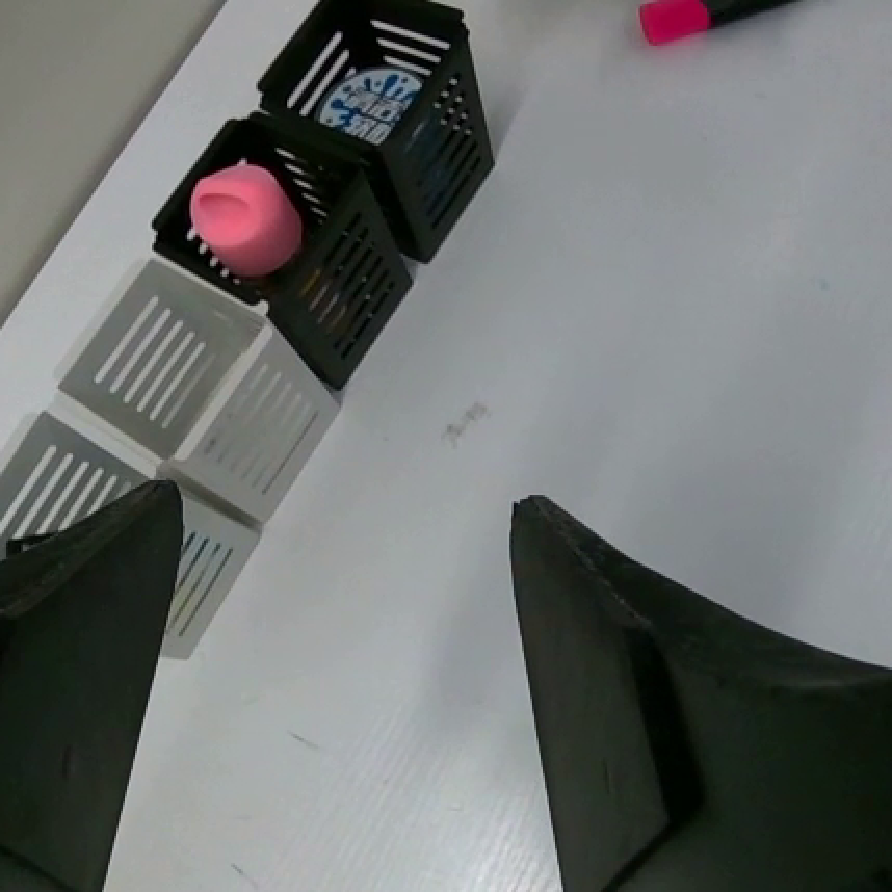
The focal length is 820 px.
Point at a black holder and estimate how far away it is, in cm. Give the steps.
Position in the image: (427, 171)
Edge pixels: (314, 11), (481, 182)
Size in pixels = √((481 − 314)² + (182 − 11)²) = 239 px
True size ≈ 12.6 cm
Distance = focal length × true size / size in pixels = 820 × 12.6 / 239 = 43.2 cm
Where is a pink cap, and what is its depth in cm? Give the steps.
Position in the image: (242, 213)
Edge pixels: (217, 174), (277, 269)
Size in pixels = √((277 − 217)² + (269 − 174)²) = 112 px
True size ≈ 4.8 cm
Distance = focal length × true size / size in pixels = 820 × 4.8 / 112 = 35.1 cm
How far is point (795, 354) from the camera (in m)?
0.389
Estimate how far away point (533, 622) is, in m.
0.129
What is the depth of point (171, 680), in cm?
41.7
